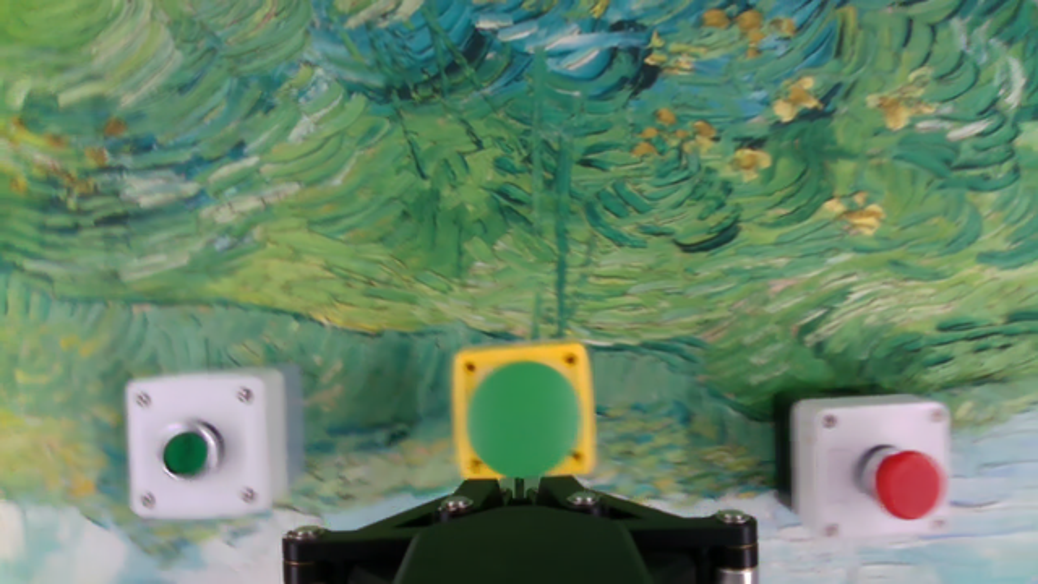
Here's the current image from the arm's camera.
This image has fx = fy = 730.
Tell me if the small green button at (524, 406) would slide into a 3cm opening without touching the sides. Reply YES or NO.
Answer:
NO
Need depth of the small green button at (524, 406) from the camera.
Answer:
37.4cm
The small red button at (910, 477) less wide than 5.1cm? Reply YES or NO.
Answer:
YES
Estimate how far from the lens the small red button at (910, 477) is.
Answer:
36.5cm
